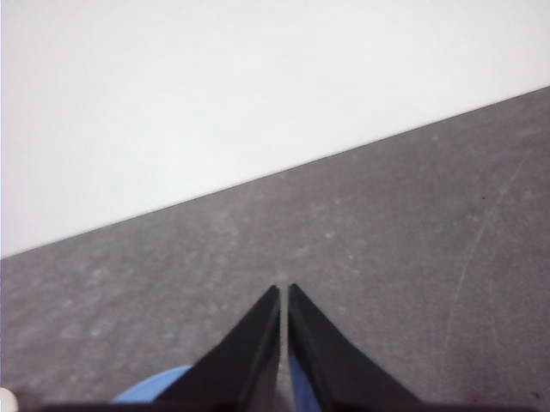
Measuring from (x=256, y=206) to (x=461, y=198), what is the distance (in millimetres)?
323

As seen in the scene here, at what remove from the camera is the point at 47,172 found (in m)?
0.808

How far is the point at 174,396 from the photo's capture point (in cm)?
6.8

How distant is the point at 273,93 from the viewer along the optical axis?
0.703 m

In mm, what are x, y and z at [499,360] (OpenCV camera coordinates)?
(159, 114, 284)

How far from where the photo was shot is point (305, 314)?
99mm

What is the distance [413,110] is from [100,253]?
2.069 ft

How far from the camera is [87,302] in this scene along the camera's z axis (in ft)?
1.894

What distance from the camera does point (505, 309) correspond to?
1.042ft

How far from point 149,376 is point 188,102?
492 millimetres

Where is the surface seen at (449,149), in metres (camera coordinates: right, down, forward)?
(0.255, -0.084, 0.591)

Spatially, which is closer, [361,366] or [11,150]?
[361,366]

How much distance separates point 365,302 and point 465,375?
113mm

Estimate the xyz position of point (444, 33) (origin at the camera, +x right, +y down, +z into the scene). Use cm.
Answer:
(26.4, -28.0, 63.3)

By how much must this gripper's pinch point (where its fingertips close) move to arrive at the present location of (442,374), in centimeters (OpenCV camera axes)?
(11.8, 9.7, 16.6)

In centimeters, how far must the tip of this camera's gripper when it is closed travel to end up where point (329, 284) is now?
30.8

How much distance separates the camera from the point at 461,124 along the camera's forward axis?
2.142ft

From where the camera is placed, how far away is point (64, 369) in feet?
1.494

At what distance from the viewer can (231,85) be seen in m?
0.702

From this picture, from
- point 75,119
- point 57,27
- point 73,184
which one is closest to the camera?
point 57,27

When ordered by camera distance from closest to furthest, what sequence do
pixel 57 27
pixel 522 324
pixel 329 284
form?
pixel 522 324 → pixel 329 284 → pixel 57 27

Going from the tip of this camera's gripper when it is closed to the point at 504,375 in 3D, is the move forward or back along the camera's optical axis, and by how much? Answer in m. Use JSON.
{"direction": "forward", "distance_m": 0.150}

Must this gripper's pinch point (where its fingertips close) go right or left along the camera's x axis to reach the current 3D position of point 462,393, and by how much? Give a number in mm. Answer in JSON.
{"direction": "right", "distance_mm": 125}

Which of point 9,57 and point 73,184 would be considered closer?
point 9,57

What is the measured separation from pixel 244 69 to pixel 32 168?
494 millimetres

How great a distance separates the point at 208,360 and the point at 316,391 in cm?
2.3

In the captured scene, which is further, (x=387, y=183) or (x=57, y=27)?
(x=57, y=27)
